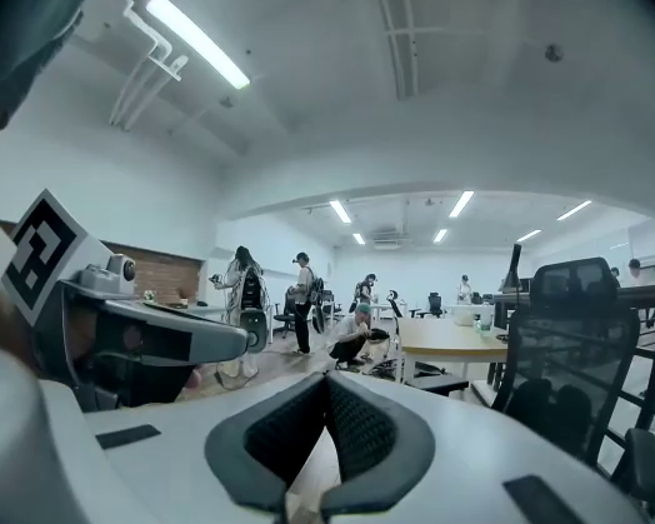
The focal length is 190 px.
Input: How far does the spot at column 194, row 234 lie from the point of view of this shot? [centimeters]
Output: 241.5 cm
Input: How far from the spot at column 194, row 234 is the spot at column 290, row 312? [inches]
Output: 104.1 in
